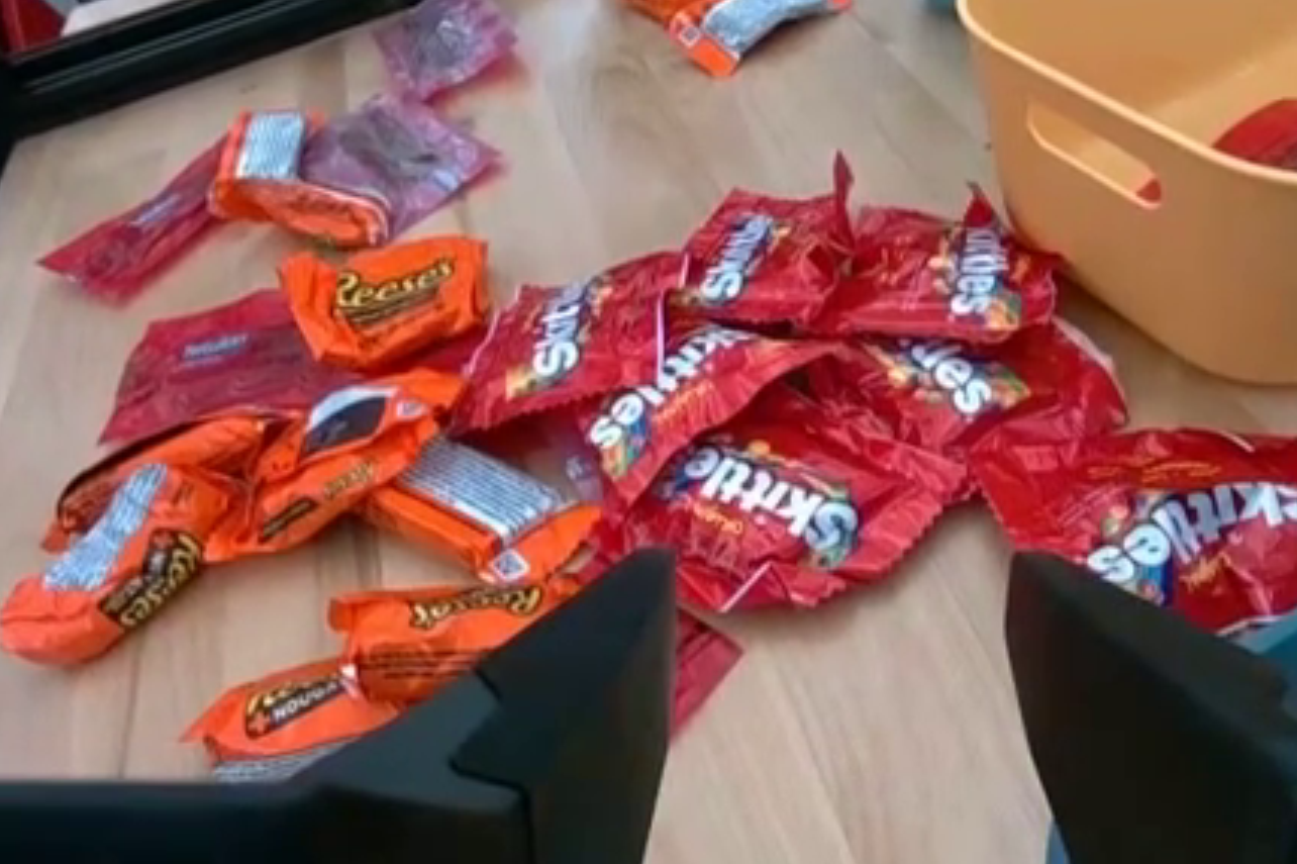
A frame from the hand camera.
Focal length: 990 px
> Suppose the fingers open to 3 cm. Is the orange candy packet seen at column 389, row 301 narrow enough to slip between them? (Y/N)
N
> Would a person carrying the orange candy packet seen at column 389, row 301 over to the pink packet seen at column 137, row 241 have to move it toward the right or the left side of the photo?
left
